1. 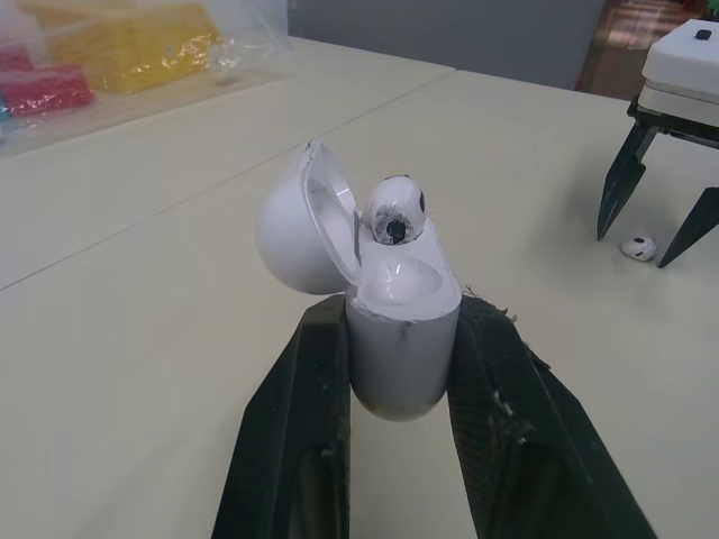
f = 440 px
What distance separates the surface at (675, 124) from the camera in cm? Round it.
23 centimetres

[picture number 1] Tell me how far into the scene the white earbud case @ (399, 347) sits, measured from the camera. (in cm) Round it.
7 centimetres

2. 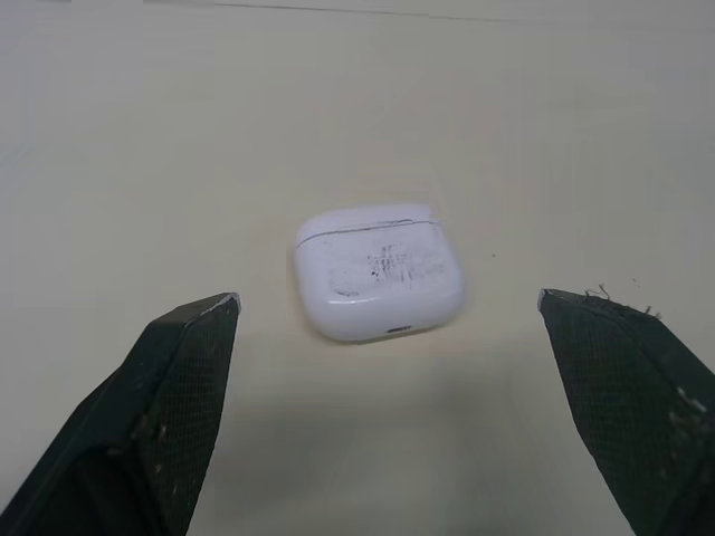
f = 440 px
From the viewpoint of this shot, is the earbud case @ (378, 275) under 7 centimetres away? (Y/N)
N

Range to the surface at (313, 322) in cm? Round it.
12 centimetres

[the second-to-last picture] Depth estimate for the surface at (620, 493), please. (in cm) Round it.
6 centimetres

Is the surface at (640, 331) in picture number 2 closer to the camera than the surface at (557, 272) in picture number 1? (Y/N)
Y

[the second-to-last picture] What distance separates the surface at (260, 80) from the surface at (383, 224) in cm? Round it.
53 centimetres

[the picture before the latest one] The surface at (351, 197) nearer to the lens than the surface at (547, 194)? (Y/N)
Y

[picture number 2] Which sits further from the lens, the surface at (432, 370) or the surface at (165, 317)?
the surface at (432, 370)

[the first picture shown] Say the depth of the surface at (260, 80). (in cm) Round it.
55 centimetres

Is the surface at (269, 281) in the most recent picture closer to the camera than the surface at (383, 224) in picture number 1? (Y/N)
N

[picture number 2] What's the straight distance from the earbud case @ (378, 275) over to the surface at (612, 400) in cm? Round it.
7 centimetres

